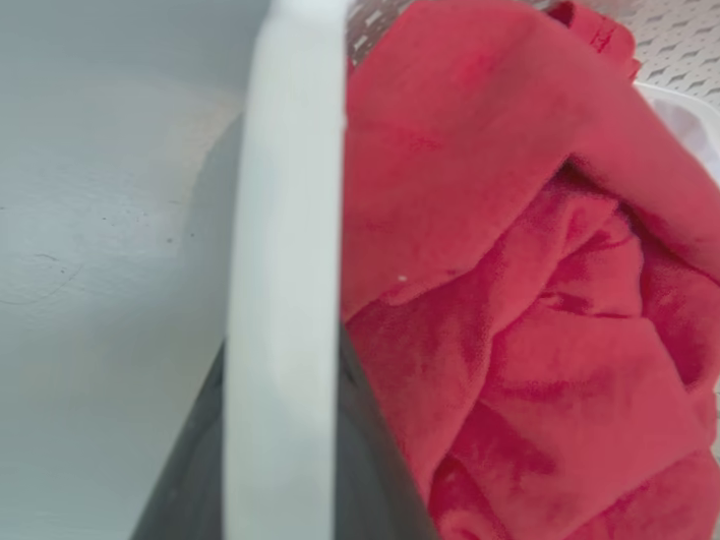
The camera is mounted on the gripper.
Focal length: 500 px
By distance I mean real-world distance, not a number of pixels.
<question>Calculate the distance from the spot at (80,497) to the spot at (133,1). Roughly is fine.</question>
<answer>8 in</answer>
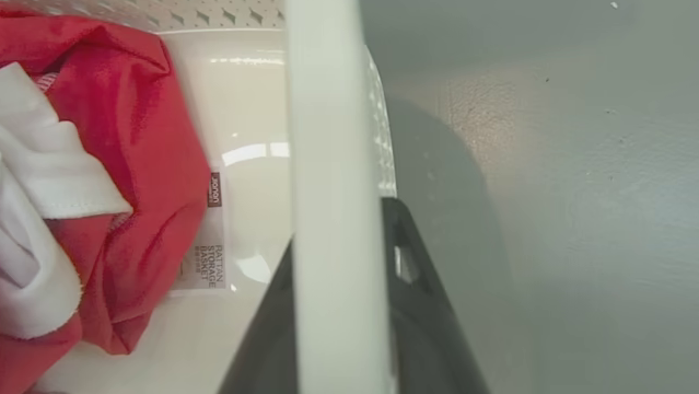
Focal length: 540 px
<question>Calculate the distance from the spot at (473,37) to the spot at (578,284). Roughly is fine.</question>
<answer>4 in</answer>
